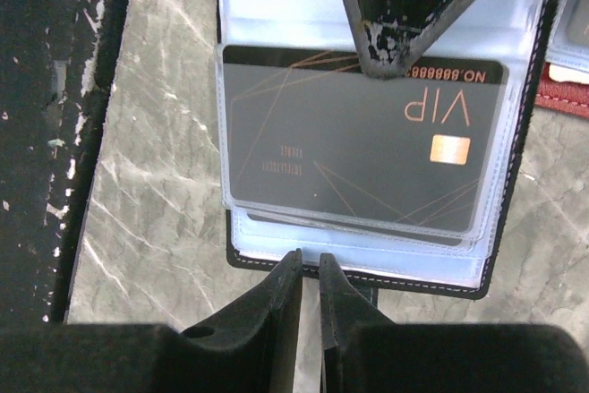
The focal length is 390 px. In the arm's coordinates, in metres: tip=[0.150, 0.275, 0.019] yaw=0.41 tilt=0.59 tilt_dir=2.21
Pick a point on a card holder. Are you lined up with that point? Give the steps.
Card holder: pixel (441, 266)
Going straight down, the gripper lands at: (313, 251)
Offset right in the image: about 0.049 m
Offset up in the image: about 0.000 m
Image right, in the arm's axes = (cos(yaw), sin(yaw)) = (cos(0.41), sin(0.41)) = (0.917, 0.399)
Image up, in the arm's axes = (-sin(yaw), cos(yaw)) = (-0.399, 0.917)
Move = offset right * image right + offset up * image up = 0.049 * (0.917, 0.399) + 0.000 * (-0.399, 0.917) = (0.045, 0.020) m
New position = tip + move = (0.150, 0.275) + (0.045, 0.020) = (0.195, 0.295) m
Length of the move = sqrt(0.045^2 + 0.020^2) = 0.049 m
Lined up (within 0.02 m)? 0.049 >= 0.02, so no
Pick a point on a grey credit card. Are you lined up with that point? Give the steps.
Grey credit card: pixel (357, 147)
Going straight down, the gripper lands at: (313, 251)
Offset right in the image: about 0.018 m
Offset up in the image: about 0.044 m
Image right, in the arm's axes = (cos(yaw), sin(yaw)) = (cos(0.41), sin(0.41)) = (0.917, 0.399)
Image up, in the arm's axes = (-sin(yaw), cos(yaw)) = (-0.399, 0.917)
Move = offset right * image right + offset up * image up = 0.018 * (0.917, 0.399) + 0.044 * (-0.399, 0.917) = (-0.001, 0.048) m
New position = tip + move = (0.150, 0.275) + (-0.001, 0.048) = (0.149, 0.323) m
Length of the move = sqrt((-0.001)^2 + 0.048^2) = 0.048 m
Lined up (within 0.02 m)? 0.048 >= 0.02, so no
